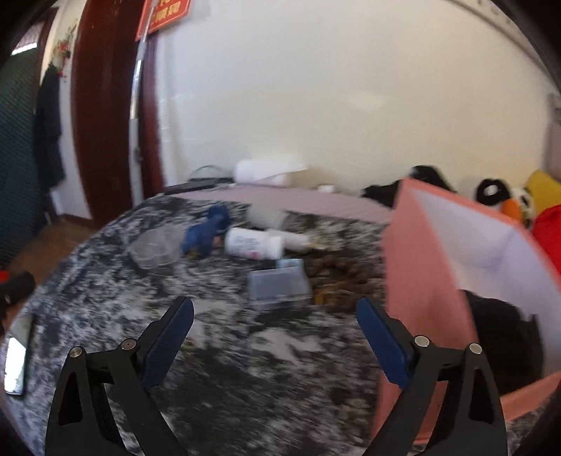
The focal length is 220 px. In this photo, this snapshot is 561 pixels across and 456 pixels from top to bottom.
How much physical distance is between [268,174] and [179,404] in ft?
1.749

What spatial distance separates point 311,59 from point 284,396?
0.712 meters

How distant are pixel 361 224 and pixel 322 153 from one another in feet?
0.968

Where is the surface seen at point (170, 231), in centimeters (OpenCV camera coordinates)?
(-19.6, -1.3, 36.9)

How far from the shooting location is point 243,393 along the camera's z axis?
0.509ft

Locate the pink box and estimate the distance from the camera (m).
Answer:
(414, 280), 0.177 m

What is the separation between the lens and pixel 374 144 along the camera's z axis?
526mm

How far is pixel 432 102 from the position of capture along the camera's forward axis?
0.397 metres

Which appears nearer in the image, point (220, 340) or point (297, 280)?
point (220, 340)

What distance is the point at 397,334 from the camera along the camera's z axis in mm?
75

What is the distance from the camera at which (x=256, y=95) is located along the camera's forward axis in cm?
54.5

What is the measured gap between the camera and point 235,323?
22.3 centimetres

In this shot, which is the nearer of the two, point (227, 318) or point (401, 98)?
point (227, 318)

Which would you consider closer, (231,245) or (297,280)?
(297,280)

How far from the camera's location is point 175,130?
2.209 ft

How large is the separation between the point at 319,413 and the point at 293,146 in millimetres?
629

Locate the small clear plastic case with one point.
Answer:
(279, 287)

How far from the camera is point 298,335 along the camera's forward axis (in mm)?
212

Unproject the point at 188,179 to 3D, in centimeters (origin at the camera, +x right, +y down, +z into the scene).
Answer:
(-33.6, -22.5, 76.0)
